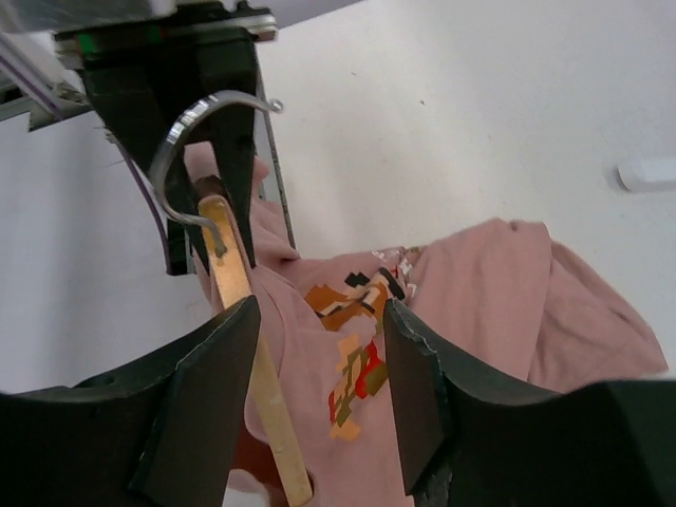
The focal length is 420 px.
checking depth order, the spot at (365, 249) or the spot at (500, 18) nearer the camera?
the spot at (365, 249)
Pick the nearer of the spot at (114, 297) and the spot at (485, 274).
the spot at (485, 274)
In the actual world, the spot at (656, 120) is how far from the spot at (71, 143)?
32.8in
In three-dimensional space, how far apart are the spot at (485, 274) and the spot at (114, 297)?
17.6in
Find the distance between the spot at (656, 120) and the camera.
18.8in
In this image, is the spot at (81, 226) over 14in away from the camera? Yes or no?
yes
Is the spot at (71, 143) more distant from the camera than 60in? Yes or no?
no
